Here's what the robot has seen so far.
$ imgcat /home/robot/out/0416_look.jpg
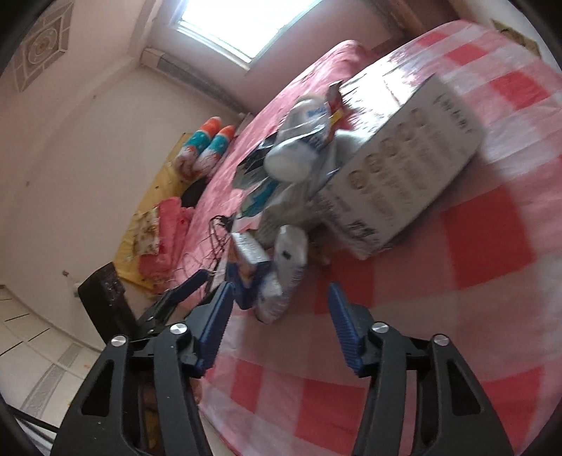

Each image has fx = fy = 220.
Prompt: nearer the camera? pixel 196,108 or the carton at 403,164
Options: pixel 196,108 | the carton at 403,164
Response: the carton at 403,164

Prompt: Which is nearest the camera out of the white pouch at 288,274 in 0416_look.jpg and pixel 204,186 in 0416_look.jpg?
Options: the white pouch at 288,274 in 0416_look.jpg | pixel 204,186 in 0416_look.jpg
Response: the white pouch at 288,274 in 0416_look.jpg

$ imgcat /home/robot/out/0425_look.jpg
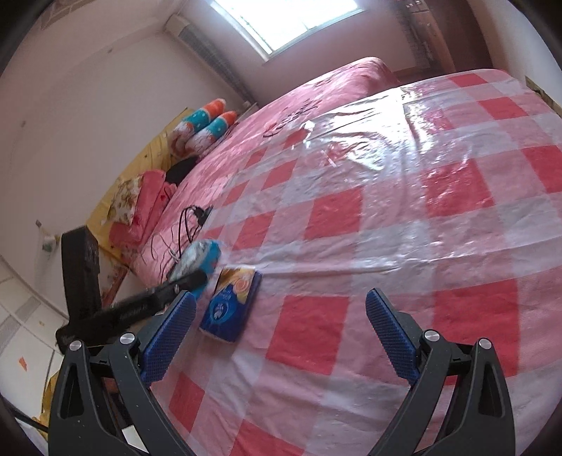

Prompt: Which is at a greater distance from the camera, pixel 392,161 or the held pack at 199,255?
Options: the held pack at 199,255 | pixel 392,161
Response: the held pack at 199,255

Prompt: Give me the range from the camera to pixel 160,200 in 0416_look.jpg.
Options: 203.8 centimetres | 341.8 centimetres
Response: 203.8 centimetres

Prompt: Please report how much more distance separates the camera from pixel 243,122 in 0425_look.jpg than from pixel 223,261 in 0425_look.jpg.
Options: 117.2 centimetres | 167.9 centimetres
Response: 167.9 centimetres

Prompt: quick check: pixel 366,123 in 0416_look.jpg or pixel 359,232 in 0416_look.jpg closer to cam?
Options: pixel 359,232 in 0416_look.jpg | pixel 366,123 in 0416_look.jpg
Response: pixel 359,232 in 0416_look.jpg

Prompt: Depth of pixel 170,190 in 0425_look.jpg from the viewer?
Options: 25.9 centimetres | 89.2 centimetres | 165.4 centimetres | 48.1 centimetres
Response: 165.4 centimetres

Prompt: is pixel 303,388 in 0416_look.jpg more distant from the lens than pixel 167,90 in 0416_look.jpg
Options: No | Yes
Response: No

